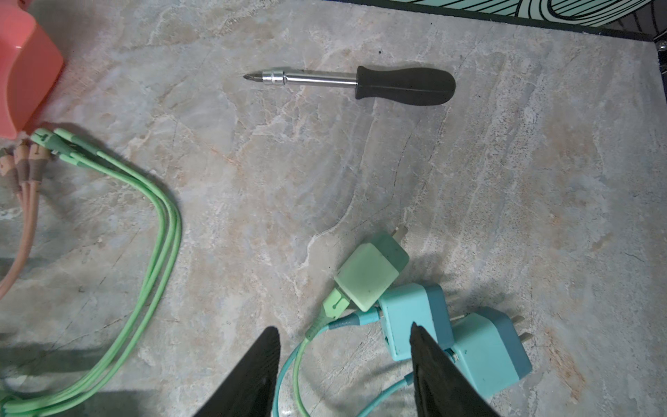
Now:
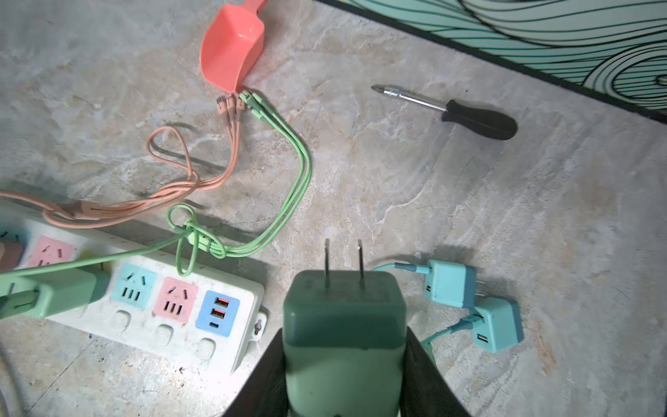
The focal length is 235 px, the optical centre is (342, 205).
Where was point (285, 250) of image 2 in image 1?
[162, 358]
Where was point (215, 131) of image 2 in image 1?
[6, 204]
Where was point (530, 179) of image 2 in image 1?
[488, 145]
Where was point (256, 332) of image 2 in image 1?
out of view
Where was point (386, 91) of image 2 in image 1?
[265, 76]
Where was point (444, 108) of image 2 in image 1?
[356, 82]
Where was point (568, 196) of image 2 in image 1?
[539, 153]
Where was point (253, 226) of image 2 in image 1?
[101, 338]
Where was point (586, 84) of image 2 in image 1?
[520, 14]
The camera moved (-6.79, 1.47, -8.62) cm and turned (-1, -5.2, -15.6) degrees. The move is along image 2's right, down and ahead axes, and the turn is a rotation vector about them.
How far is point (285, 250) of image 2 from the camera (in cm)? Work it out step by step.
Same point in image 1: (162, 358)
Lens distortion: small, but non-square pixels can throw off triangulation
Depth by eye ≈ 26.3 cm
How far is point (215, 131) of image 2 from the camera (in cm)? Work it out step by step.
Same point in image 1: (6, 204)
Lens distortion: small
Without the rotation = (6, 204) rotated by (1, 5.2, 15.6) degrees = (74, 122)
Disparity in x = 74 - 215 = -141 px
Pixels from centre = 74 - 342 = -268 px
Depth = (focal length * move right - pixels from centre * move ahead) / disparity = (235 * (-6.79) - (-268) * (-8.62)) / (-141) = (-1595.65 - 2310.16) / (-141) = -3905.81 / (-141) = 27.7 cm
